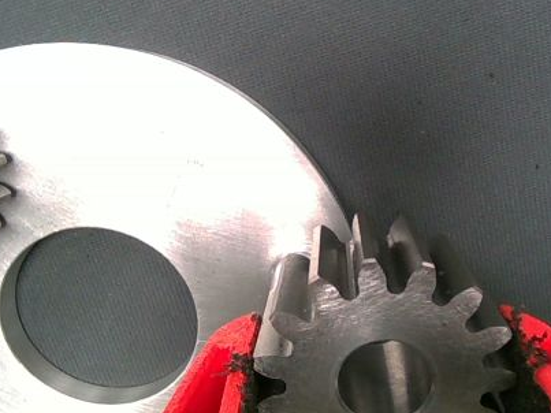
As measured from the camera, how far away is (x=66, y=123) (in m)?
0.125

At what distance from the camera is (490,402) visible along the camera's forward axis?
0.272ft

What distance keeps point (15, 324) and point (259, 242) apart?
0.229 feet

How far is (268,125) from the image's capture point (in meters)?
0.122

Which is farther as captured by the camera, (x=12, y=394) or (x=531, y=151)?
(x=12, y=394)

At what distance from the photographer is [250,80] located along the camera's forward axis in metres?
0.127

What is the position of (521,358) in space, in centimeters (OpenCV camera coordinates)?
(3.7, 2.3, 7.6)

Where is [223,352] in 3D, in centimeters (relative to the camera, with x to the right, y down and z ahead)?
(-0.8, 2.3, 8.3)

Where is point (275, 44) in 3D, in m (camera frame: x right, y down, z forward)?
(0.000, -0.038, 0.124)

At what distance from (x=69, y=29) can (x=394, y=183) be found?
8.5cm

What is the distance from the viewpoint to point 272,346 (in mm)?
82

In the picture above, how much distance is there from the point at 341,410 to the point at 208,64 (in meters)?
0.083

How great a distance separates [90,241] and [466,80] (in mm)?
102

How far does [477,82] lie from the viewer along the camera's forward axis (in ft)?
0.400

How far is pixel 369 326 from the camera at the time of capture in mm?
78

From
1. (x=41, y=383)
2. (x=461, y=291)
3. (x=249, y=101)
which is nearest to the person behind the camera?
(x=461, y=291)

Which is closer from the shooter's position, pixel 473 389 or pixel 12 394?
pixel 473 389

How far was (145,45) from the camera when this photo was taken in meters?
0.126

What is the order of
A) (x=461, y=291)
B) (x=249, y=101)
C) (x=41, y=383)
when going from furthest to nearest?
(x=41, y=383)
(x=249, y=101)
(x=461, y=291)

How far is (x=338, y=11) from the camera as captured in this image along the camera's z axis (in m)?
0.121

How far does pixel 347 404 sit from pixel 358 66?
0.251 feet

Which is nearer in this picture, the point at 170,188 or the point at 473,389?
the point at 473,389

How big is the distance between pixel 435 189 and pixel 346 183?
0.022 m
